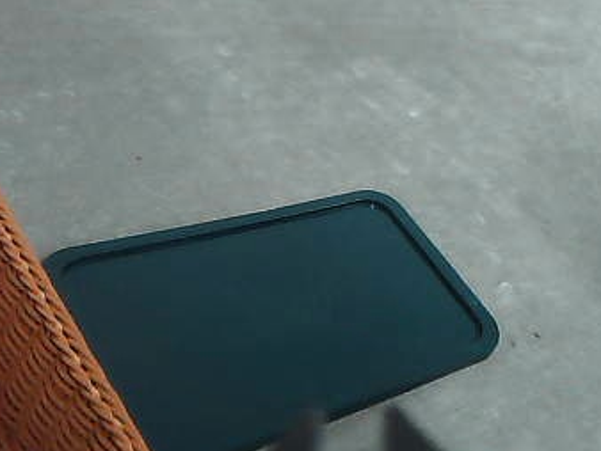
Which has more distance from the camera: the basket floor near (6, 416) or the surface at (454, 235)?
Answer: The surface at (454, 235), I'd say.
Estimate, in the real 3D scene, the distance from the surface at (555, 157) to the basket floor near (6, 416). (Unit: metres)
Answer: About 0.518 m.
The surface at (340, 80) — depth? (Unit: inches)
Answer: 28.5 in or so.
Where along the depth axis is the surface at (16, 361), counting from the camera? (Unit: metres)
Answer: Depth: 0.399 m.
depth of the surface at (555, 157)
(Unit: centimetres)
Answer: Around 72.5 cm.
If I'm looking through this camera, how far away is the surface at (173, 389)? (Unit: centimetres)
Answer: 44.7 cm from the camera.
